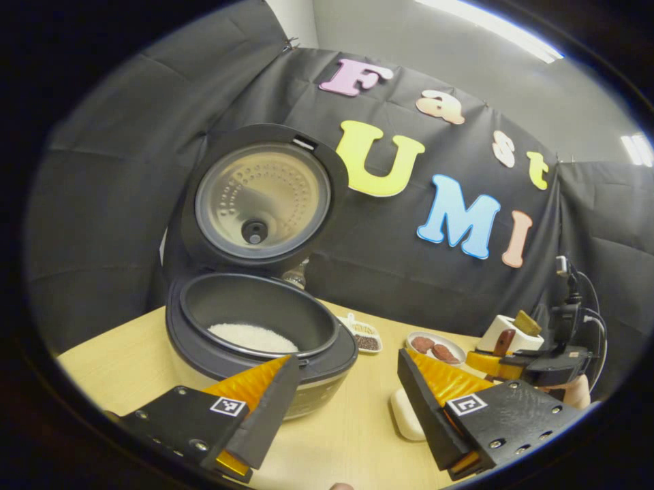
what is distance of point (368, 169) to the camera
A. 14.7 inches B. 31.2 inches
B
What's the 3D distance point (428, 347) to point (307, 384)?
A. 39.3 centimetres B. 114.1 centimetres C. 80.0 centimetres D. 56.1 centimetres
D
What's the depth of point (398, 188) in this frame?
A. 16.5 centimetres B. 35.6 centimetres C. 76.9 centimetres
C
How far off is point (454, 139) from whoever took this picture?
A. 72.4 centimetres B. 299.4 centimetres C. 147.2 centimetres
A
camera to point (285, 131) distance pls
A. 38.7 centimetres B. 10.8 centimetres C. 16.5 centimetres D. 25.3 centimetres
D
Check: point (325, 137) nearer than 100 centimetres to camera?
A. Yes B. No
A
